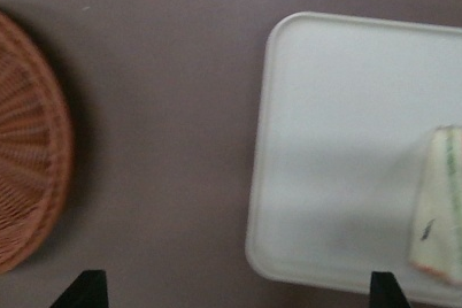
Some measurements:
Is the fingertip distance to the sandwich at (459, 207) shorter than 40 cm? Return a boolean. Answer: true
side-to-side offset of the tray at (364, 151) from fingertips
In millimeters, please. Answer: right: 99 mm
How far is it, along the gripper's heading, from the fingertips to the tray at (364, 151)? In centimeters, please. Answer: approx. 26.6 cm
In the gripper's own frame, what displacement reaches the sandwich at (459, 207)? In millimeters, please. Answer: right: 187 mm, down: 59 mm and forward: 249 mm
